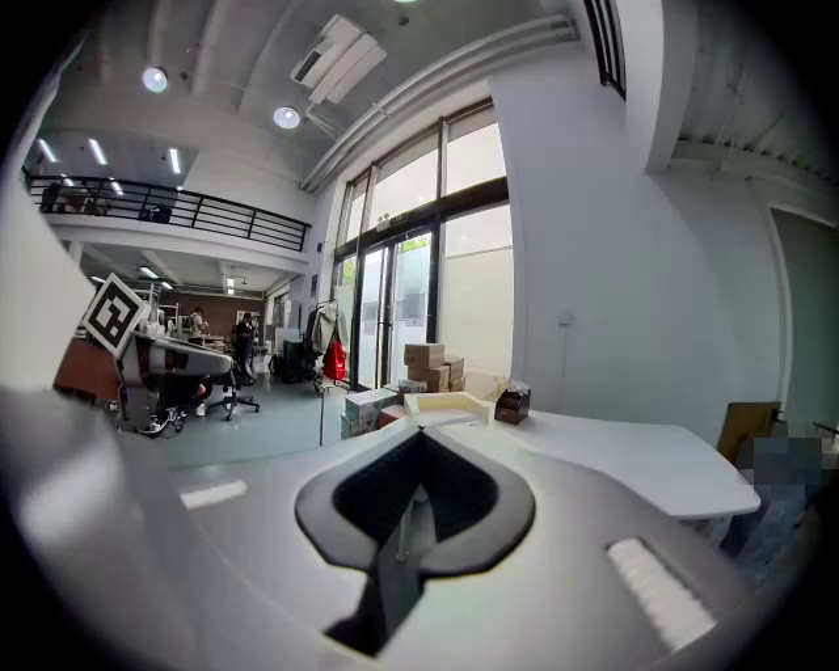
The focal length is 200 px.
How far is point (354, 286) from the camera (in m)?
3.195
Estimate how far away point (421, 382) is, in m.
1.400
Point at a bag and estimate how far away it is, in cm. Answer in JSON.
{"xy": [336, 357], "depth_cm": 280.9}
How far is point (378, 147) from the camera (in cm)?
292.2
